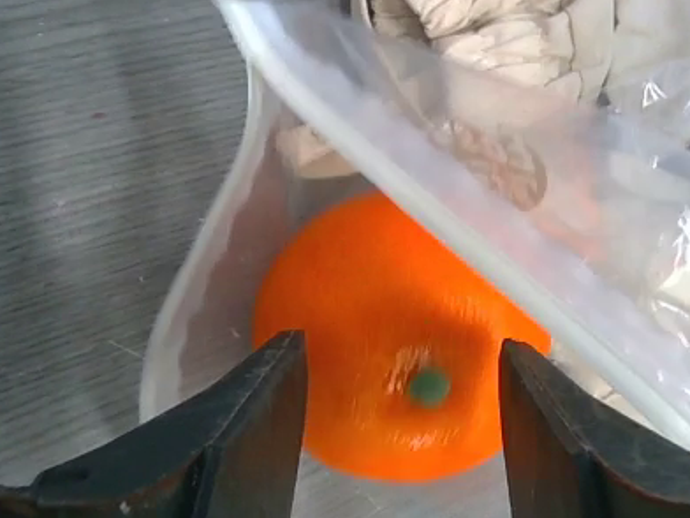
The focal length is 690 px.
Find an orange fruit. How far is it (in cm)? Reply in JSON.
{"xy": [403, 328], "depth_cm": 15.4}
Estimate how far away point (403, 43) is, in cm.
21.0
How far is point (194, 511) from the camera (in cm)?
7.3
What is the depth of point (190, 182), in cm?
19.7
